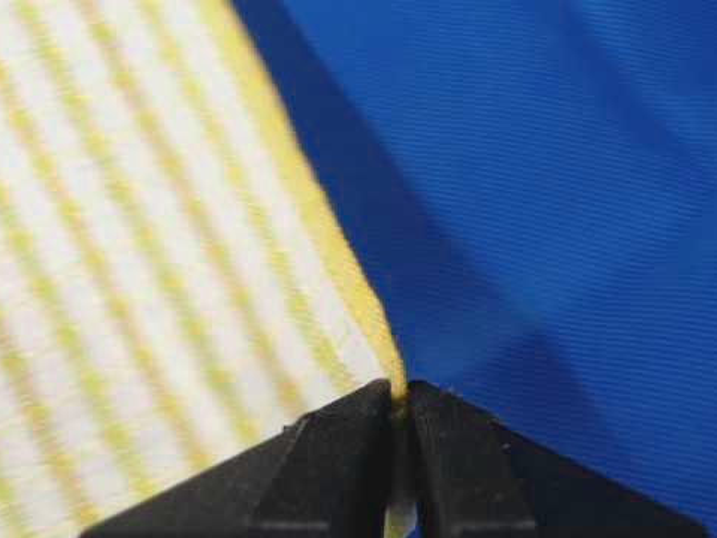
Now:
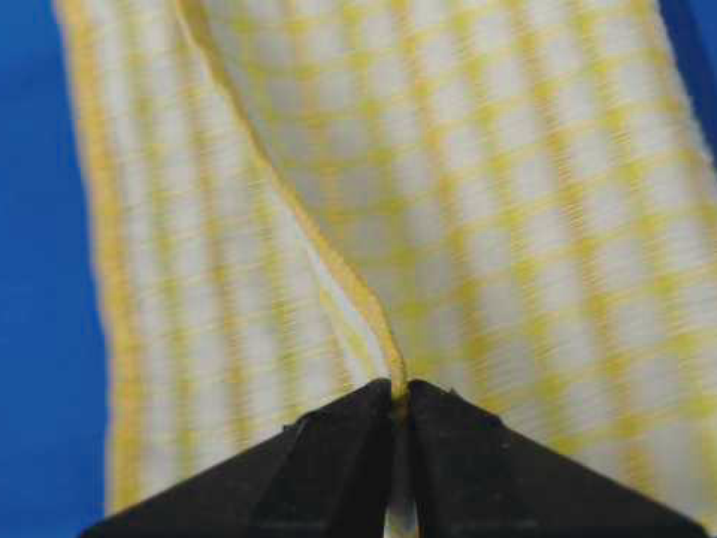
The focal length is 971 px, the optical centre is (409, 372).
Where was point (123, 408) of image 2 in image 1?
out of view
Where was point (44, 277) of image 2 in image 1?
out of view
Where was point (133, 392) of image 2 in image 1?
out of view
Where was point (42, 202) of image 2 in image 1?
out of view
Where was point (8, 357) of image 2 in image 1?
out of view
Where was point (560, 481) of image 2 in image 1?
on the gripper
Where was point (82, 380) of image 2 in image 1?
out of view
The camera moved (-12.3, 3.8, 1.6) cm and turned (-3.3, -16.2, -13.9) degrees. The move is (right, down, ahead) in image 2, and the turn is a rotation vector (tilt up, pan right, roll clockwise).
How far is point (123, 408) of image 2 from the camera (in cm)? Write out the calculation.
Match in image 1: out of view, so can't triangulate
Depth by eye ≈ 23.6 cm
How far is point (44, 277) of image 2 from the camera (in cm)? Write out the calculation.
Match in image 1: out of view, so can't triangulate
Depth by eye ≈ 25.4 cm
